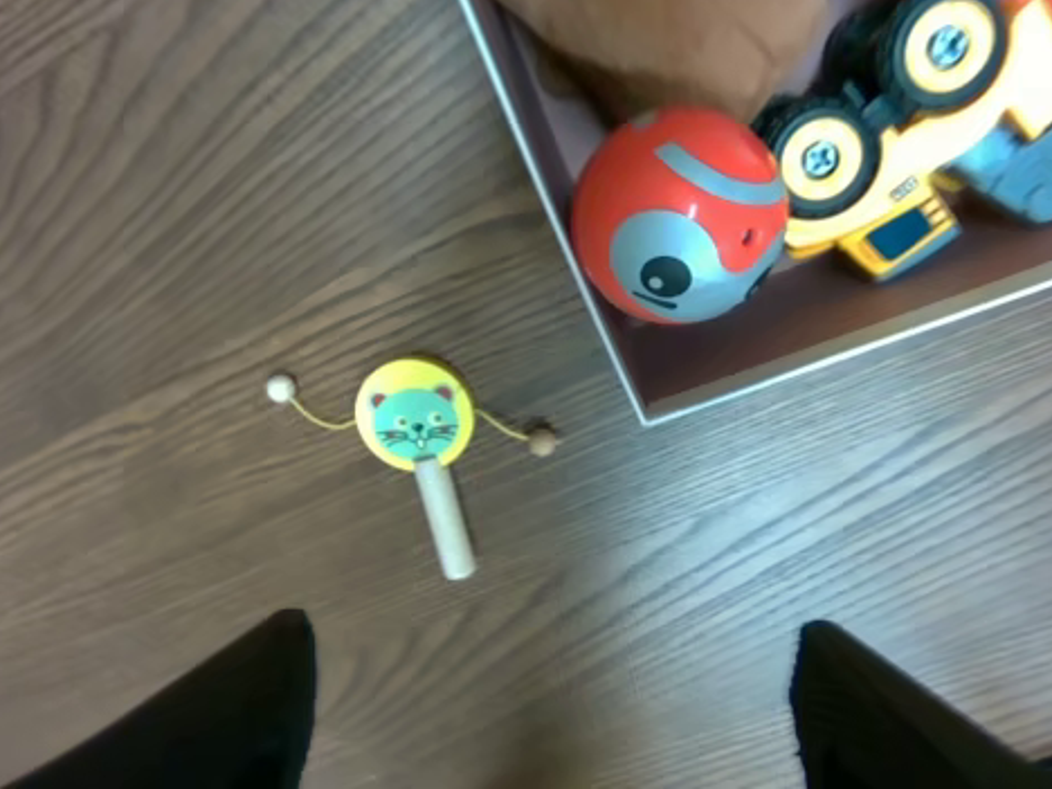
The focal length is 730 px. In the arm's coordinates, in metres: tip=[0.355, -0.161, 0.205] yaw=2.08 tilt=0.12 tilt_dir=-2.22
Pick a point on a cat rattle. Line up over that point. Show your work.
Cat rattle: at (416, 410)
Going straight down, the gripper lands at: (581, 291)
Offset right in the image ≈ -0.067 m
Offset up in the image ≈ -0.050 m
Image right, in the arm's axes = (cos(yaw), sin(yaw)) = (cos(2.08), sin(2.08)) = (-0.487, 0.873)
Image up, in the arm's axes = (-sin(yaw), cos(yaw)) = (-0.873, -0.487)
Move = offset right * image right + offset up * image up = -0.067 * (-0.487, 0.873) + (-0.050) * (-0.873, -0.487) = (0.076, -0.034) m
Goal = tip + move = (0.355, -0.161) + (0.076, -0.034) = (0.431, -0.195) m
Length of the move = sqrt(0.076^2 + (-0.034)^2) = 0.083 m
Lined up before the move (within 0.02 m)? 0.083 >= 0.02, so no
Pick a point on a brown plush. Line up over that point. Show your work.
Brown plush: at (661, 43)
Going straight down, the gripper lands at: (581, 291)
Offset right in the image ≈ 0.020 m
Offset up in the image ≈ 0.084 m
Image right, in the arm's axes = (cos(yaw), sin(yaw)) = (cos(2.08), sin(2.08)) = (-0.487, 0.873)
Image up, in the arm's axes = (-sin(yaw), cos(yaw)) = (-0.873, -0.487)
Move = offset right * image right + offset up * image up = 0.020 * (-0.487, 0.873) + 0.084 * (-0.873, -0.487) = (-0.083, -0.023) m
Goal = tip + move = (0.355, -0.161) + (-0.083, -0.023) = (0.272, -0.184) m
Length of the move = sqrt((-0.083)^2 + (-0.023)^2) = 0.086 m
Lined up before the move (within 0.02 m)? 0.086 >= 0.02, so no
